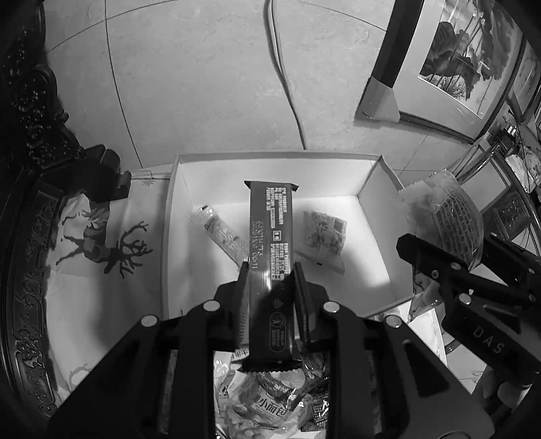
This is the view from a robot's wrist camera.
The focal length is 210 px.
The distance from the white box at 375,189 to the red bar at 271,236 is 0.287 meters.
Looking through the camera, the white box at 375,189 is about 0.331 meters away.
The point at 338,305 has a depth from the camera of 0.079 meters.
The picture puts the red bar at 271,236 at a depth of 0.120 meters.
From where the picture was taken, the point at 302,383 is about 0.174 meters away.
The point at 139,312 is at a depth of 0.231 meters.
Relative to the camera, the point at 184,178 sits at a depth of 0.279 meters.
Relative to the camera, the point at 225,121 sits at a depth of 0.355 meters.
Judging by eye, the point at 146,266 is 0.273 meters from the camera.
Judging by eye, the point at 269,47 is 0.249 meters from the camera.
